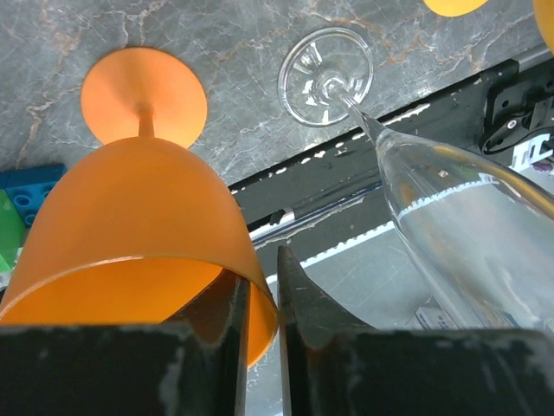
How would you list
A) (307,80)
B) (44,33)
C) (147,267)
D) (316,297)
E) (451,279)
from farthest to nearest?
(307,80)
(44,33)
(147,267)
(451,279)
(316,297)

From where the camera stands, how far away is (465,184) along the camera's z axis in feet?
0.462

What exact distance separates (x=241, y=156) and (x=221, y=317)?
0.678 feet

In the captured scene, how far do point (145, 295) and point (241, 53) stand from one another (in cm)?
15.6

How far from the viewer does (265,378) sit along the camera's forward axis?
51.7 centimetres

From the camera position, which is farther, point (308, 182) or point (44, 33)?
point (308, 182)

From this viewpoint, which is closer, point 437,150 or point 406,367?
point 406,367

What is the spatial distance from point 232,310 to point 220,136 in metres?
0.194

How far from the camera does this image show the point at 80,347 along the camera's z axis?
0.032 meters

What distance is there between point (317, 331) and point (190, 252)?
4.2 cm

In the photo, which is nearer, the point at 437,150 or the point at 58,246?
the point at 58,246

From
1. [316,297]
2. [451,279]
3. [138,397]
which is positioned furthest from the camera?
[451,279]

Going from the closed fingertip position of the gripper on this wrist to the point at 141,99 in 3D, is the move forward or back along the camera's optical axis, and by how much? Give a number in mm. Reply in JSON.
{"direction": "forward", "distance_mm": 74}

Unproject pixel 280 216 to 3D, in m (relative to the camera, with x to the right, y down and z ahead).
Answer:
(0.003, 0.007, 0.327)

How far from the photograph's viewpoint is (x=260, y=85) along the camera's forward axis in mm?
247

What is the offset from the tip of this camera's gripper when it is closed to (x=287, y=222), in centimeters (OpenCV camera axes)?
(1.3, -0.6, 18.4)

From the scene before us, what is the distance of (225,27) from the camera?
0.217 meters

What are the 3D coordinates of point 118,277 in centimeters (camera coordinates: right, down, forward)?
(-6.4, 2.8, 14.8)

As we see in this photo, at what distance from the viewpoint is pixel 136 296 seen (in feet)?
0.489

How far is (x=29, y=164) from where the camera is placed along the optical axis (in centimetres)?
23.6

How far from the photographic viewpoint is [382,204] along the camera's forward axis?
1.155 ft

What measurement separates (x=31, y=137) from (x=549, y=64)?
38.3cm

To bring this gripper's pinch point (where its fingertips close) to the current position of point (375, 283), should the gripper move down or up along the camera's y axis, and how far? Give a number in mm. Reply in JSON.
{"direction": "down", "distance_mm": 70}

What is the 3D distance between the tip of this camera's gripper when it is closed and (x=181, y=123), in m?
0.130

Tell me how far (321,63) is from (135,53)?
0.117 metres

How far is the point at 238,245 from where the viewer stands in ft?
0.375

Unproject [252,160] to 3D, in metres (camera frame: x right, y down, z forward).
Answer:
(-0.019, -0.036, 0.283)
